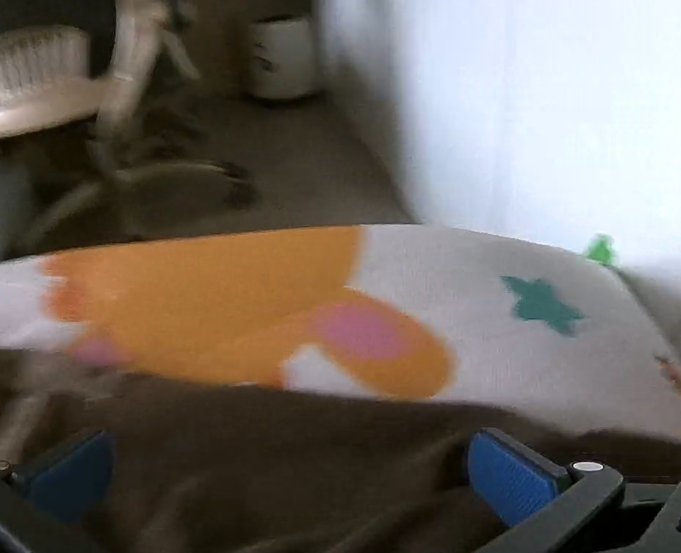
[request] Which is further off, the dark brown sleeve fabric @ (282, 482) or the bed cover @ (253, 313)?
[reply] bed cover
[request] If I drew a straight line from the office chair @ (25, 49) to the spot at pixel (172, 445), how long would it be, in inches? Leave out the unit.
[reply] 33.5
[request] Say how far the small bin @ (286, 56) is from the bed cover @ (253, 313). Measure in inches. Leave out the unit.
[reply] 60.1
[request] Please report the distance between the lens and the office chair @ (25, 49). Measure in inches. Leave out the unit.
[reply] 28.9
